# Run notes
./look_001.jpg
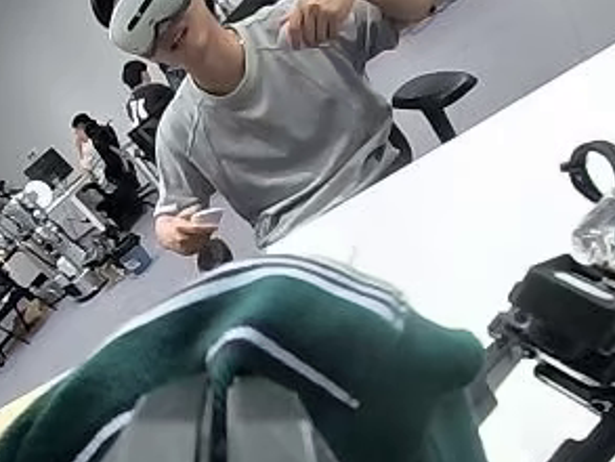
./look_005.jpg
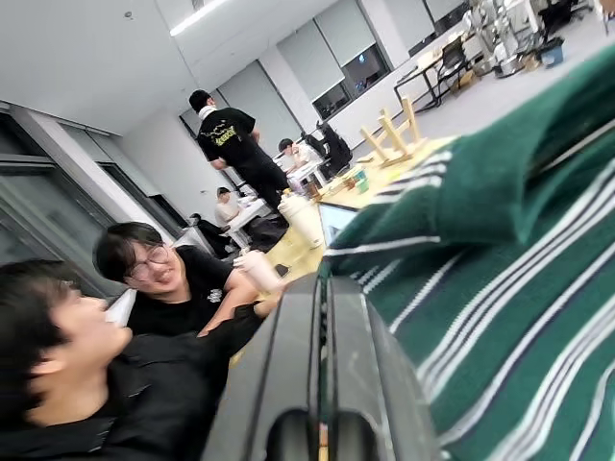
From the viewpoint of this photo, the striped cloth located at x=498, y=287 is 10.7 cm away.
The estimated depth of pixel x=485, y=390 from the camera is 10.2 cm.
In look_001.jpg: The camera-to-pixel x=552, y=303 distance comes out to 26.1 cm.
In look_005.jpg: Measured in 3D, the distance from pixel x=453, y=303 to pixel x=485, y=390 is 3.1 cm.
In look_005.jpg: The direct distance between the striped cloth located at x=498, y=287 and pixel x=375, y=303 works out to 4.5 cm.
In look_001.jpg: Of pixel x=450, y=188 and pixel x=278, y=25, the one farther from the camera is pixel x=278, y=25.
